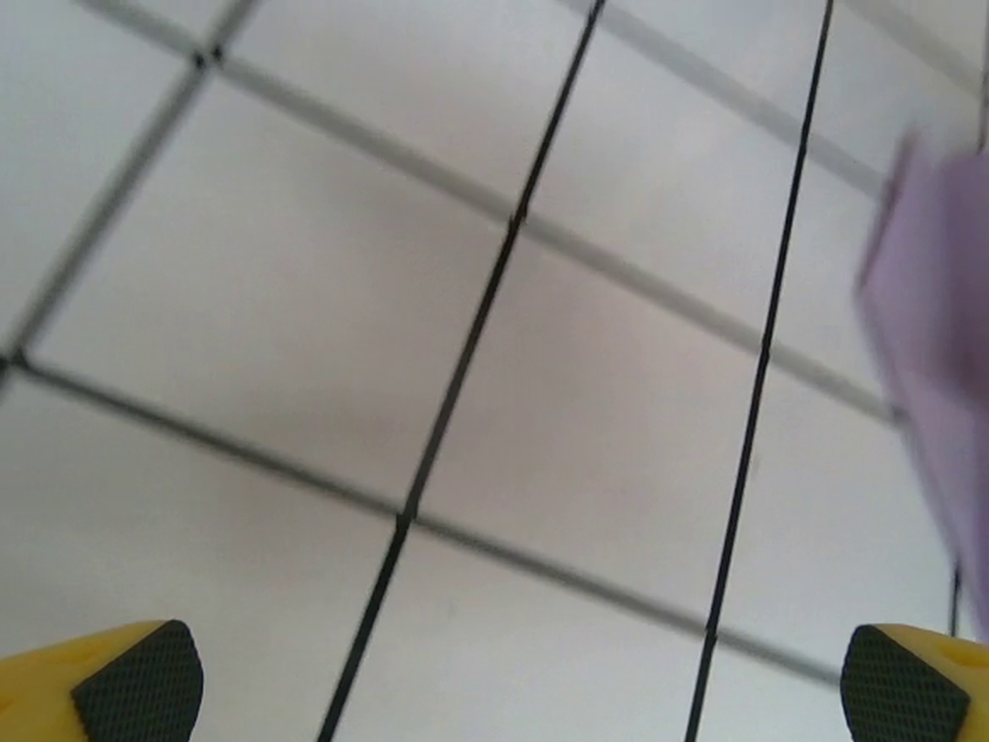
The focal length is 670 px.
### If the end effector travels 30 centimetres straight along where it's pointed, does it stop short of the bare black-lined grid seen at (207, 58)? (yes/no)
no

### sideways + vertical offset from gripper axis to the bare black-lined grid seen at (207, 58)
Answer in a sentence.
Aligning the claw with the bare black-lined grid seen at (207, 58) in the gripper frame takes 8.9 centimetres left and 7.8 centimetres up.

